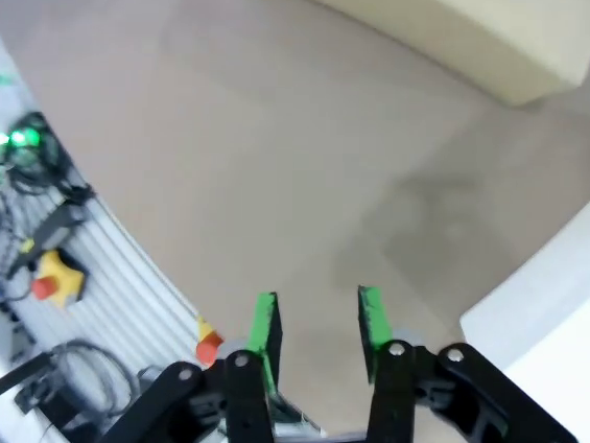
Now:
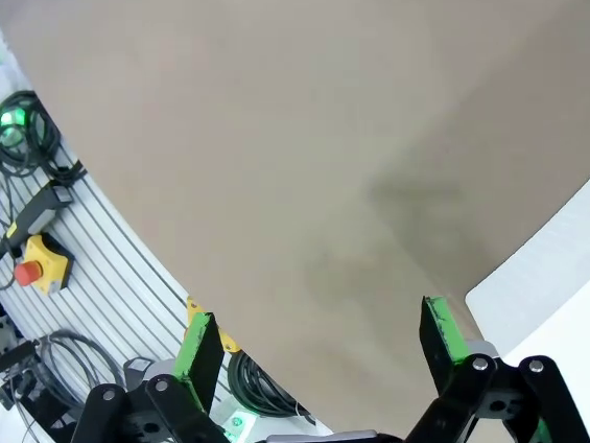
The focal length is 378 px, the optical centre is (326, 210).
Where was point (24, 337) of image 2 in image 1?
[39, 344]
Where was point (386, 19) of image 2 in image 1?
[381, 52]
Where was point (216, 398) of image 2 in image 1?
hidden
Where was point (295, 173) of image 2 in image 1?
[295, 203]
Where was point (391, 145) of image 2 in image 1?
[385, 177]
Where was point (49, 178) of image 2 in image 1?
[63, 197]
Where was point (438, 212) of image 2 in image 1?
[430, 239]
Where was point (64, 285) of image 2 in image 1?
[79, 298]
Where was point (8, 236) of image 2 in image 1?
[25, 251]
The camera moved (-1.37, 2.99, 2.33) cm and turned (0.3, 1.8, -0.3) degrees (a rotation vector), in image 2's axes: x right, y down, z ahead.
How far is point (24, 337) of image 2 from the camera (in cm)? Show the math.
In image 1: (39, 344)
Lens distortion: too large to triangulate
Estimated depth ≈ 59.0 cm
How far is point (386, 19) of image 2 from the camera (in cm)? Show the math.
In image 1: (381, 52)
Lens distortion: too large to triangulate
Estimated depth ≈ 33.0 cm
